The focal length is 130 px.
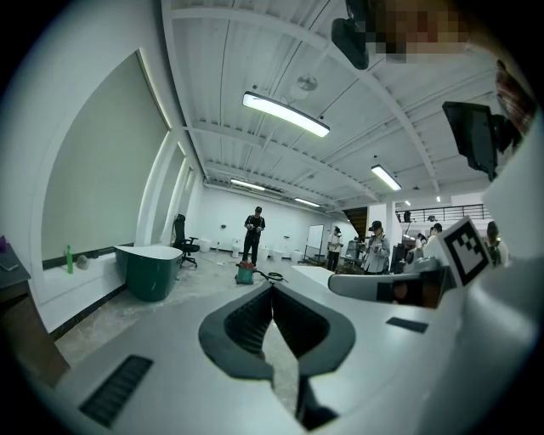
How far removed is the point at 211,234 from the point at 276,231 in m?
2.789

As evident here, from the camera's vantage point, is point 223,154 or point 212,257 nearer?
point 223,154

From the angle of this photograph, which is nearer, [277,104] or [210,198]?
[277,104]

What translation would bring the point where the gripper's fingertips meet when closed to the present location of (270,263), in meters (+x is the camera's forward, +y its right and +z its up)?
(4.499, 0.039, -1.556)

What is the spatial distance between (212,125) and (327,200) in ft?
14.855

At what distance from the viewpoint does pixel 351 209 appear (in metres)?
5.061

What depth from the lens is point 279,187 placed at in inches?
168.59

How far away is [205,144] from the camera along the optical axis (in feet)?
8.935

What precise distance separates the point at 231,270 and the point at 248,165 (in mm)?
2966

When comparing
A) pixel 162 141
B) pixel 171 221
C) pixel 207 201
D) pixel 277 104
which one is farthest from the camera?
pixel 207 201

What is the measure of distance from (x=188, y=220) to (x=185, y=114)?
120.63 inches

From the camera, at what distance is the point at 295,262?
17.710 ft

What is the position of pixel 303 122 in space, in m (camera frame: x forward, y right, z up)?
(1.424, 0.439, 1.279)

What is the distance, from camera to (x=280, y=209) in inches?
228.25

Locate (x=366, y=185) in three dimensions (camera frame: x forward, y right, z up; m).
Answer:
(3.220, 2.876, 1.026)

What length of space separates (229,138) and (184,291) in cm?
277.7

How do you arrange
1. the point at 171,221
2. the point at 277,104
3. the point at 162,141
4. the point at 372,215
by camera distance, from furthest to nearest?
the point at 372,215 > the point at 171,221 > the point at 162,141 > the point at 277,104

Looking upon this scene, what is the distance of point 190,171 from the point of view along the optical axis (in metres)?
3.497

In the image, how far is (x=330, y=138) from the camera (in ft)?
6.453

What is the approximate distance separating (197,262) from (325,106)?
418.1 centimetres

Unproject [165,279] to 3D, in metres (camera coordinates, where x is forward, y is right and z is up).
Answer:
(1.197, -1.225, -0.695)

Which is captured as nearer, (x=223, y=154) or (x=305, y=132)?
(x=305, y=132)

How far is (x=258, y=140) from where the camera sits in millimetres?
2288

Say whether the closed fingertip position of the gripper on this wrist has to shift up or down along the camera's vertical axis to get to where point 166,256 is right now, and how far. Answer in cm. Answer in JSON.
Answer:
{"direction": "down", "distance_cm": 54.5}

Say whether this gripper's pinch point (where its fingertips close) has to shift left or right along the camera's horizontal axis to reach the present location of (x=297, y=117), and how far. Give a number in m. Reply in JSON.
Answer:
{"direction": "right", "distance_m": 0.352}

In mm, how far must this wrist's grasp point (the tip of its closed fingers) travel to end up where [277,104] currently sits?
1805

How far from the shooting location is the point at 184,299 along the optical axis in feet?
4.655
